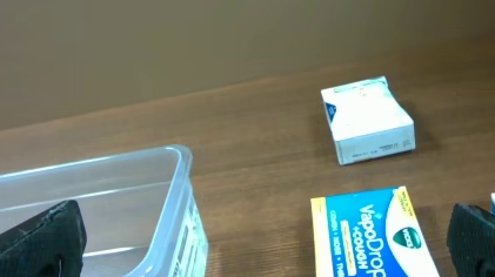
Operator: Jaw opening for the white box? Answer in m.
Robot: Around 0.079 m
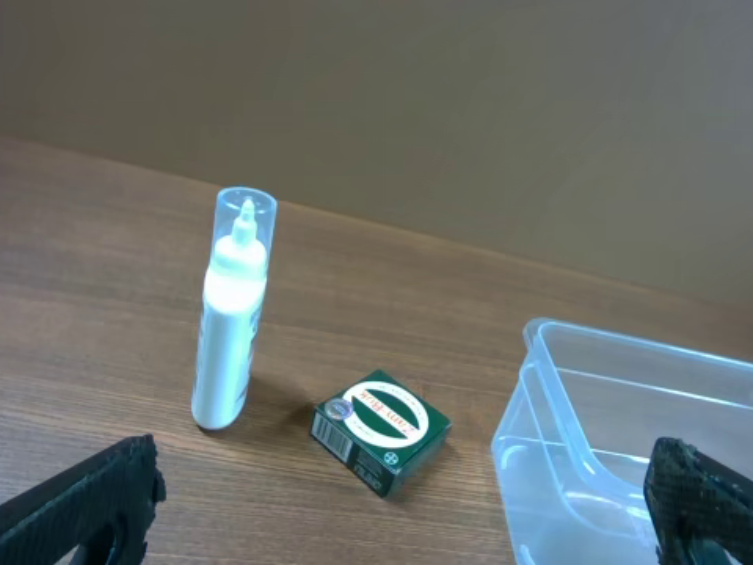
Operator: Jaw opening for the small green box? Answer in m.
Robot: Around 0.066 m
